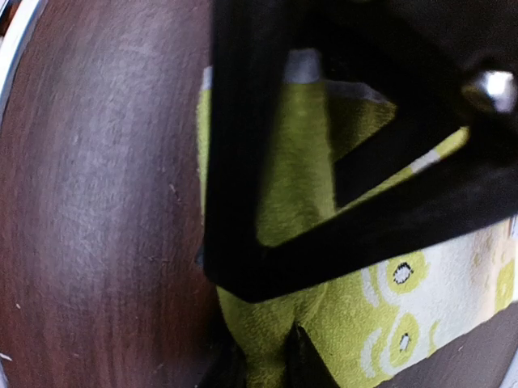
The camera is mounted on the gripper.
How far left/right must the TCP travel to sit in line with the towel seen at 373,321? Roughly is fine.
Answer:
right 4 cm
